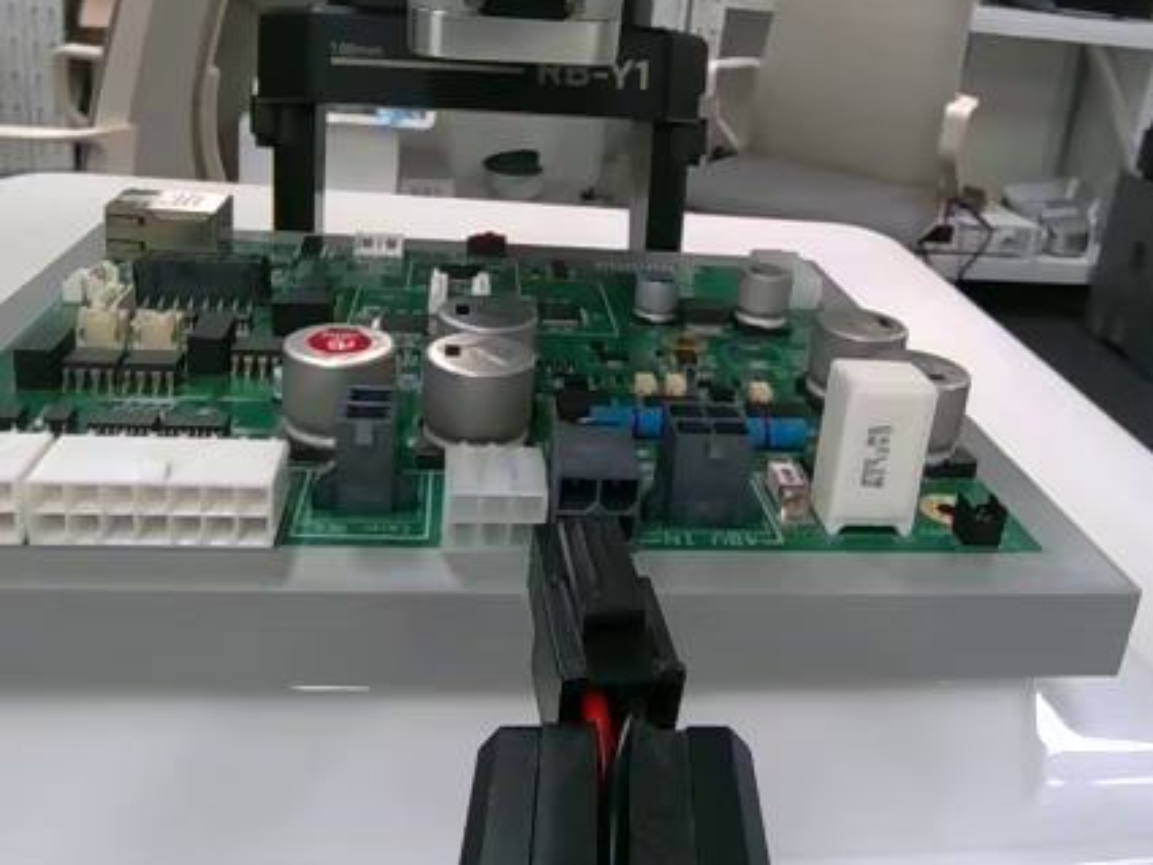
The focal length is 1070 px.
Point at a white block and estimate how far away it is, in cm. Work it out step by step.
Pixel: (874, 437)
Opposite edges: (860, 523), (888, 360)
Span in pixels = sqrt((888 - 860)^2 + (523 - 360)^2) = 165 px
Actual span: about 2.5 cm
Depth = focal length * actual span / span in pixels = 1070 * 2.5 / 165 = 16.2 cm
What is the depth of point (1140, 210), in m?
2.822
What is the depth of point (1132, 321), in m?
2.844
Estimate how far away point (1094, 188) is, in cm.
314.5
